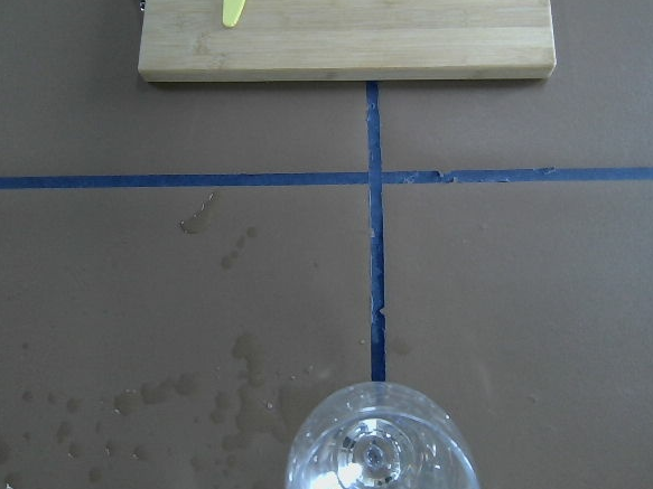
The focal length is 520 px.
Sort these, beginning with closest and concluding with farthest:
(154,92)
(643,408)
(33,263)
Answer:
(643,408) → (33,263) → (154,92)

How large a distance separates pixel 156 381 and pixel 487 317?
0.242 meters

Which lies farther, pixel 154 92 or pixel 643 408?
pixel 154 92

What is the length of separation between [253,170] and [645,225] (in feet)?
0.981

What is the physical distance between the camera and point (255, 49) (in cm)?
41.2

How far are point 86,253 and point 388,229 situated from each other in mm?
230

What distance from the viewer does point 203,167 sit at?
0.410 meters

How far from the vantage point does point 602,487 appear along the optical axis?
13.42 inches

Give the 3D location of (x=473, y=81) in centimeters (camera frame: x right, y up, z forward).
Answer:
(11.8, 13.2, 41.5)

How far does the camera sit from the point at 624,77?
40.9 cm

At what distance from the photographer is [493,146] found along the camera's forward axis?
1.316ft

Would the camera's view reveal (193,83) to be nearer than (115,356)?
No

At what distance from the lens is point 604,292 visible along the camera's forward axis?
1.217ft

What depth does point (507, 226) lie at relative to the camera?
38.6 centimetres

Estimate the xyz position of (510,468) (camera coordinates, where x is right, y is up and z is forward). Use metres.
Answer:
(0.124, -0.151, 0.347)

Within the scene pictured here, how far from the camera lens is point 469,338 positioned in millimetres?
368

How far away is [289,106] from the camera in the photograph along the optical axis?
1.372ft

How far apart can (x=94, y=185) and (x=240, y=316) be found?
0.158m

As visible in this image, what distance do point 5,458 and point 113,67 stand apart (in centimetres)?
31.0

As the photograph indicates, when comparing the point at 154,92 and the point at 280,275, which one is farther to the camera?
the point at 154,92

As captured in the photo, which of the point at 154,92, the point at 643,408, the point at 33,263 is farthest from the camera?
the point at 154,92

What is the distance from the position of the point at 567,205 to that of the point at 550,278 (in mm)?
58

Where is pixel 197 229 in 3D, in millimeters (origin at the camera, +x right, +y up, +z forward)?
(-98, 11, 398)
